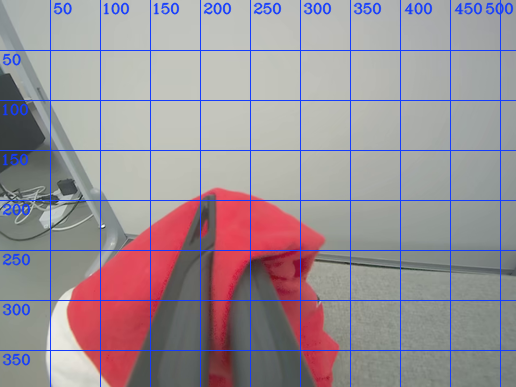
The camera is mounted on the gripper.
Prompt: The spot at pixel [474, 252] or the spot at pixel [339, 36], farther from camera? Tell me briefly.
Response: Looks like the spot at pixel [474, 252].

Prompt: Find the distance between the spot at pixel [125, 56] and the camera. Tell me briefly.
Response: Roughly 16.7 in from the viewpoint.

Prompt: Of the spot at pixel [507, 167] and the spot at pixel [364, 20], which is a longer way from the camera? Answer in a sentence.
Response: I think the spot at pixel [507, 167].

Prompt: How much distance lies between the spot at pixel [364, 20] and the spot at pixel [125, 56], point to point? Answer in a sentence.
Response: It comes to 14.8 in.

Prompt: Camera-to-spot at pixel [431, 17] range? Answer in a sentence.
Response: I'd estimate 13.2 in.

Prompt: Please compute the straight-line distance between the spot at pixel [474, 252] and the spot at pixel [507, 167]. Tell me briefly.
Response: ~7.4 in

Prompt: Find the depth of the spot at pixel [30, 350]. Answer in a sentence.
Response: It's 22.7 in away.

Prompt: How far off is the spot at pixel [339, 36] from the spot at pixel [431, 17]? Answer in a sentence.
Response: The distance is about 4.2 in.

